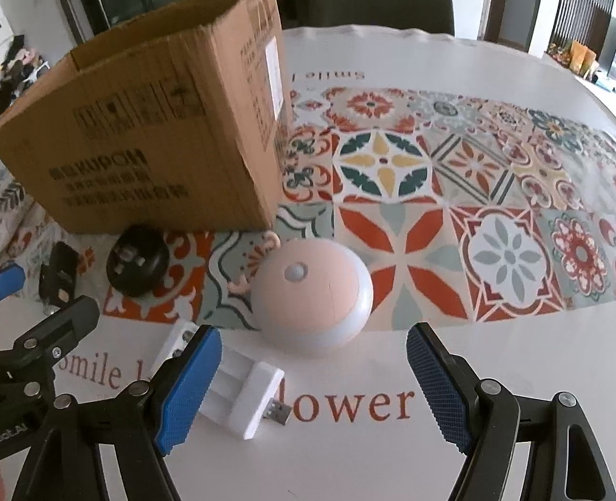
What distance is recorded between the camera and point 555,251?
0.604 feet

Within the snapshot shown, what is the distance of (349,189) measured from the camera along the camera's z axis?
0.232 meters

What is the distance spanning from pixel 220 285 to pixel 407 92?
306 mm

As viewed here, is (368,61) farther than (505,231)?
Yes

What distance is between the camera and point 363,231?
21.0cm

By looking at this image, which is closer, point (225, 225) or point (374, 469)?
point (374, 469)

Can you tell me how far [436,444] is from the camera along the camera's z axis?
0.132 metres

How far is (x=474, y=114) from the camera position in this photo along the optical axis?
28.3 centimetres

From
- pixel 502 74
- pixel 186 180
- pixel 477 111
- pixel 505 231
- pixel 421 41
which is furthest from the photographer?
pixel 421 41

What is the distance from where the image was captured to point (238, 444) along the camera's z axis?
0.143 meters

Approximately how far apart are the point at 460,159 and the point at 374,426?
0.238 meters

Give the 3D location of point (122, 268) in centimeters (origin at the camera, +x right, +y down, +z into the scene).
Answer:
(-13.4, 1.3, 18.1)

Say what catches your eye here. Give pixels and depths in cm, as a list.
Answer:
- white battery charger (232, 382): 15.6 cm
- pink dome light (313, 296): 15.3 cm
- cardboard box (151, 136): 13.5 cm

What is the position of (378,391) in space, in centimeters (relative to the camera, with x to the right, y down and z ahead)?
(4.1, 8.2, 15.4)

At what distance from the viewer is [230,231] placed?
221 millimetres

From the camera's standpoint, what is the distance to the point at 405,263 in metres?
0.194

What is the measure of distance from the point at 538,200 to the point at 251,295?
0.264 metres

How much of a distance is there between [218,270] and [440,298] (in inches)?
6.08
